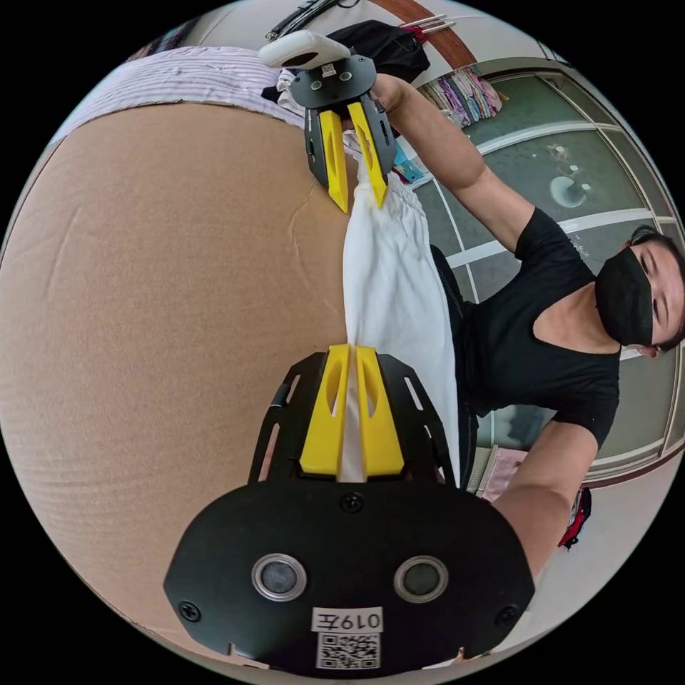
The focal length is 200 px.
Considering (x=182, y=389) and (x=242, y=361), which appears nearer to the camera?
(x=182, y=389)

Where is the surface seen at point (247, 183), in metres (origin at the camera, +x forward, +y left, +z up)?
(0.177, 0.119, 0.199)

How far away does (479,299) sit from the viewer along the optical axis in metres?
1.50

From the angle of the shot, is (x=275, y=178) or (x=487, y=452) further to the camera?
(x=487, y=452)

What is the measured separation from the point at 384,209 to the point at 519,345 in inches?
20.26

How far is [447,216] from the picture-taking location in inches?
62.68

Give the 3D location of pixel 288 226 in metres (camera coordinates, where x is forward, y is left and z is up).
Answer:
(0.216, 0.071, 0.150)

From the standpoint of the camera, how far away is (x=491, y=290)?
142.2 cm

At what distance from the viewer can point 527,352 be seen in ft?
1.42

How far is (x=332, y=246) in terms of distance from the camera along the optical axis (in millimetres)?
261

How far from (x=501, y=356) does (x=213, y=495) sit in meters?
0.71

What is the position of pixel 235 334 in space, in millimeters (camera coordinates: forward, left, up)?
(165, 99, 13)

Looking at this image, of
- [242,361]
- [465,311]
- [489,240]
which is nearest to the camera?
[242,361]

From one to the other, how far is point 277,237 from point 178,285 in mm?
122

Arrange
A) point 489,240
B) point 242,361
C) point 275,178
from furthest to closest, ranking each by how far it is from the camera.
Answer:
point 489,240 > point 275,178 > point 242,361

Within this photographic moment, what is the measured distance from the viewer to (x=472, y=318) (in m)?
0.65

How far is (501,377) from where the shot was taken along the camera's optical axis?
521 millimetres

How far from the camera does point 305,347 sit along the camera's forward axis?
0.704 ft

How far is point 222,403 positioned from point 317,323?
0.13 meters

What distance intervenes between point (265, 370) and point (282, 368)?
0.02 metres

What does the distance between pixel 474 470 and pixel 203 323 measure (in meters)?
1.97

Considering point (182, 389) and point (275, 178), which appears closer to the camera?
point (182, 389)

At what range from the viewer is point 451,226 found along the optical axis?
158.5 centimetres
